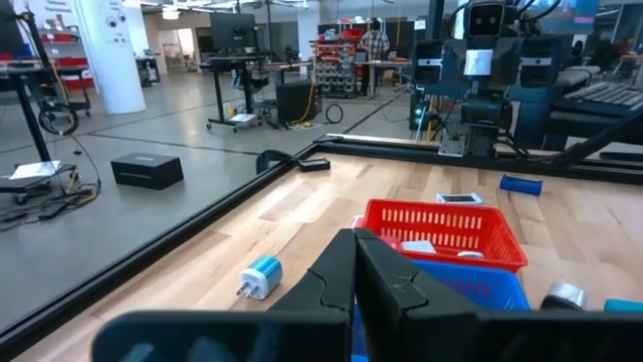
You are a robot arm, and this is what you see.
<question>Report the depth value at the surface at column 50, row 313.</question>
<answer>about 30.1 centimeters</answer>
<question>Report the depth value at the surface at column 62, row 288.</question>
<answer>about 160.4 centimeters</answer>
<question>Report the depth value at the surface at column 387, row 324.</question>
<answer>about 6.9 centimeters</answer>
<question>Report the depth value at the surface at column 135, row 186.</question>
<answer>about 274.7 centimeters</answer>
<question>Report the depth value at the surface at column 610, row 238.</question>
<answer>about 41.5 centimeters</answer>
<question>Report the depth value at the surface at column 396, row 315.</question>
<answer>about 6.3 centimeters</answer>
